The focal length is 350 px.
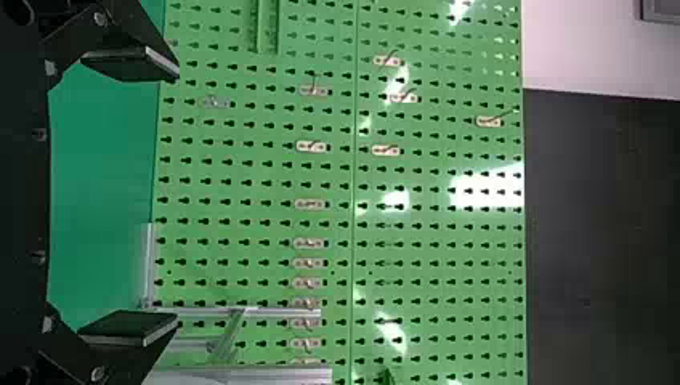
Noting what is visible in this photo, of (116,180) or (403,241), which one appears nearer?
(116,180)

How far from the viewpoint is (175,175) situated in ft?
2.784

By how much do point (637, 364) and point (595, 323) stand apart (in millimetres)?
198

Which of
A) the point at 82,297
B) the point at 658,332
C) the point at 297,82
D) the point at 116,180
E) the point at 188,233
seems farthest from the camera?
the point at 658,332

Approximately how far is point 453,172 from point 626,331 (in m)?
0.787

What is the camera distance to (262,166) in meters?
0.883

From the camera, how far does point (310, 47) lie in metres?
0.926

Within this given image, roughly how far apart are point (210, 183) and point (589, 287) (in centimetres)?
117.4

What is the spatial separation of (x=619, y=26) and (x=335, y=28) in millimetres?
1068

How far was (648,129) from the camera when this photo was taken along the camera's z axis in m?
1.146

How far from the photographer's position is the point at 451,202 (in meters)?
0.951

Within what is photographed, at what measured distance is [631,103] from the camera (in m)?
1.142

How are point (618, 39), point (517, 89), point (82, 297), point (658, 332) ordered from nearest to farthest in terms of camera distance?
point (82, 297) < point (517, 89) < point (658, 332) < point (618, 39)

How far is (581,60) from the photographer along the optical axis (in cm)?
119.5

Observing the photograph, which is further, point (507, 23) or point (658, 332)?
point (658, 332)

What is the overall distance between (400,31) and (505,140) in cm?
43.2

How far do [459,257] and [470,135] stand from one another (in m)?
0.342

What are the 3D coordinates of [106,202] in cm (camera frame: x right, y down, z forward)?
(-42.5, 1.5, 62.8)

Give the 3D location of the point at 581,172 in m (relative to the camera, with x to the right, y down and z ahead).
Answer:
(0.773, -0.072, 1.095)

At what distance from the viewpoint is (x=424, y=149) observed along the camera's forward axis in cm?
95.0

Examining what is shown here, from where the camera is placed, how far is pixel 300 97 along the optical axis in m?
0.912

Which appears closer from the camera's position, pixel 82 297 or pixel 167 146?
pixel 82 297

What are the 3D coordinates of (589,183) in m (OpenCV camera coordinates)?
(0.801, -0.036, 1.097)
